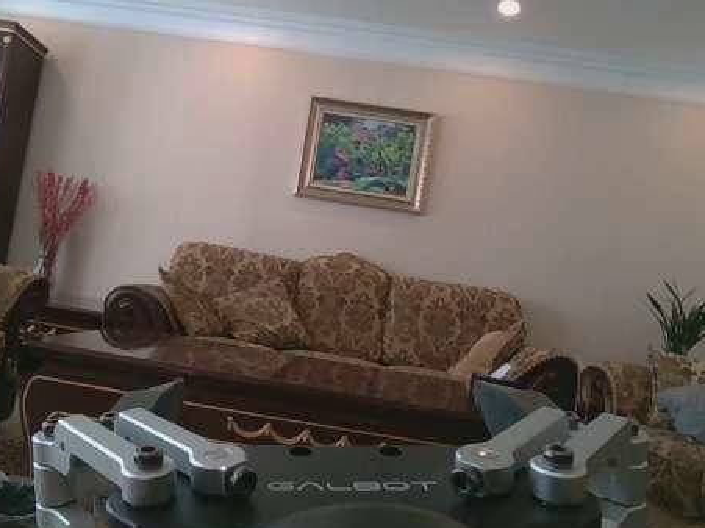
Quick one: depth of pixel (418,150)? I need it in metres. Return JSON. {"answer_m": 3.841}
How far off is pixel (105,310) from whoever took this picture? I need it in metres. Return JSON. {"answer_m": 2.834}
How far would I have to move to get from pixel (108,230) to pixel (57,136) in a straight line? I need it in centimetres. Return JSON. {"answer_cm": 70.7}
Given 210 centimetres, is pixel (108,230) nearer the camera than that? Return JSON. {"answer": false}
